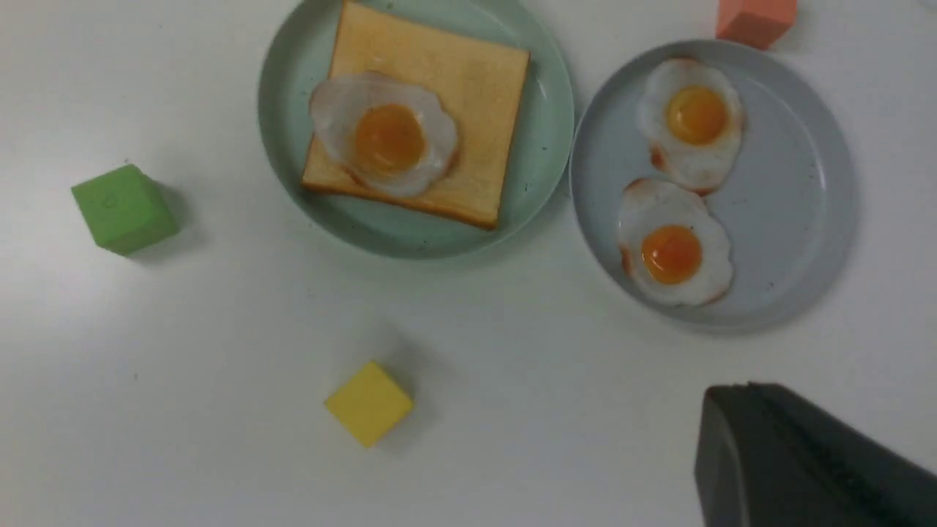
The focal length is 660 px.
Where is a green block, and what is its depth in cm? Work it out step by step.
Position in the image: (124, 208)
Endpoints: (108, 172), (144, 248)
Size in the image = √((144 − 108)² + (248 − 172)²) = 84 px
Actual size ≈ 4.6 cm
Depth = focal length × actual size ÷ size in the image = 660 × 4.6 ÷ 84 = 36.1 cm
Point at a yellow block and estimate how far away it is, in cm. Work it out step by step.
Position in the image: (367, 402)
Endpoints: (345, 427), (395, 380)
Size in the image = √((395 − 345)² + (427 − 380)²) = 69 px
Actual size ≈ 3.6 cm
Depth = focal length × actual size ÷ size in the image = 660 × 3.6 ÷ 69 = 34.4 cm
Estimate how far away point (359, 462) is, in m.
0.385
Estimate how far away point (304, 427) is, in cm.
38.3
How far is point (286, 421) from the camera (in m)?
0.382
